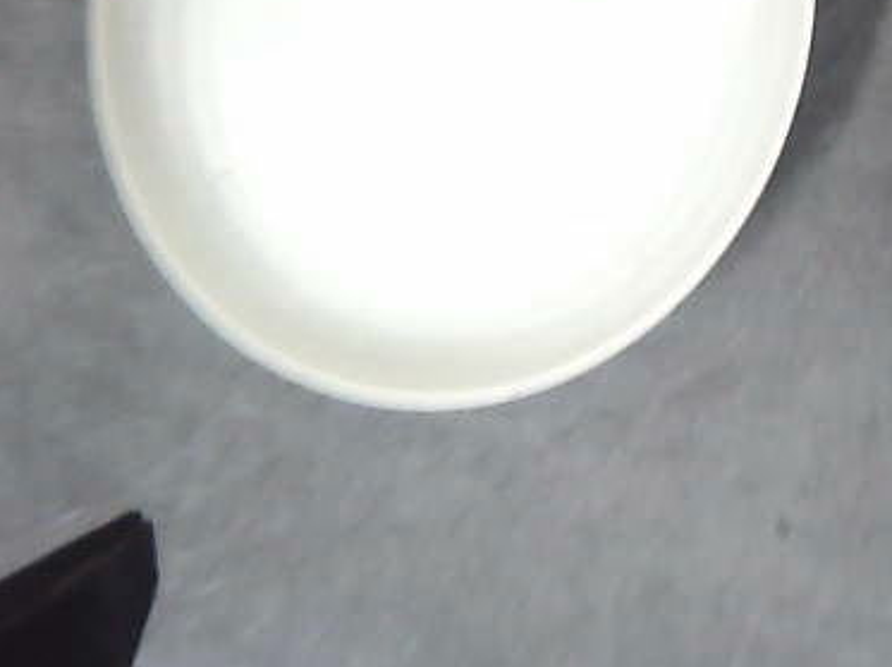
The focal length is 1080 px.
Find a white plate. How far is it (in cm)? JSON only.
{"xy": [455, 39], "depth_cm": 30.8}
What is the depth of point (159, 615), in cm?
34.6
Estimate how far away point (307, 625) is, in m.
0.331
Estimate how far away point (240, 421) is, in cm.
33.6
